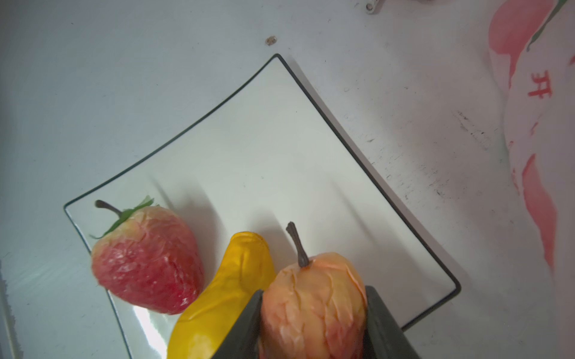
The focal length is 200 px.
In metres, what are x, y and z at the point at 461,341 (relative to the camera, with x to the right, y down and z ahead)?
(0.111, 0.101, 0.136)

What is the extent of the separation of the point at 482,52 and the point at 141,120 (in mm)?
329

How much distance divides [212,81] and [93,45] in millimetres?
165

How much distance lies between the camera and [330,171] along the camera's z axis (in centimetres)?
17.0

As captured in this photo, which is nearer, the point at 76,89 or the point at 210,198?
the point at 210,198

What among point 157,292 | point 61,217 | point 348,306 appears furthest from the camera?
point 61,217

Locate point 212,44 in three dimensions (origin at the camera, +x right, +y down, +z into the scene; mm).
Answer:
(-93, -140, 217)

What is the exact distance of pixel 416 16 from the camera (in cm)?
19.6

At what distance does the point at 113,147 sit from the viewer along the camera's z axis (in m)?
0.20

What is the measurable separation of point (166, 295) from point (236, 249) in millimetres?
56

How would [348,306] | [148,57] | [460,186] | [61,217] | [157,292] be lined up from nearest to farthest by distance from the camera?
[348,306] < [157,292] < [460,186] < [61,217] < [148,57]

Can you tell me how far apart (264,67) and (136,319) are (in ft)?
0.78

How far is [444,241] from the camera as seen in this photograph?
0.15m

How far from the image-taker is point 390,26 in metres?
0.20

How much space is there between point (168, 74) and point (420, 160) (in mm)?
260

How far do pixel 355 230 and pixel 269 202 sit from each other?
0.238ft

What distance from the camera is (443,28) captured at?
0.622 ft

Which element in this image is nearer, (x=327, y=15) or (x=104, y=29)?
(x=327, y=15)

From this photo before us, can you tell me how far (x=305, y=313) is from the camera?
6.7cm

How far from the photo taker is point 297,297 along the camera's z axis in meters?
0.07

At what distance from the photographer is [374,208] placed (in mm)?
160

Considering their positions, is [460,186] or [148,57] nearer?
[460,186]

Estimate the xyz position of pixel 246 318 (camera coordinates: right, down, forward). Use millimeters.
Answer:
(-18, 44, 70)
